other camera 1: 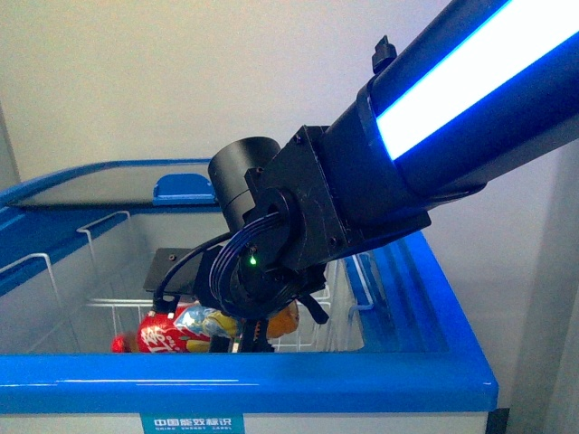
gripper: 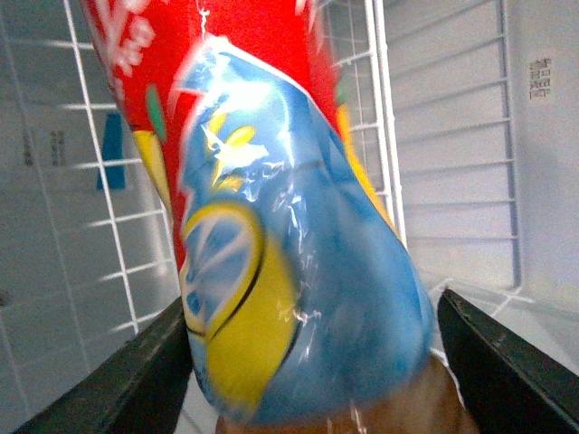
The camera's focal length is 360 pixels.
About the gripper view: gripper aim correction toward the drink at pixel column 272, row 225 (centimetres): 1.1 left, 3.4 up
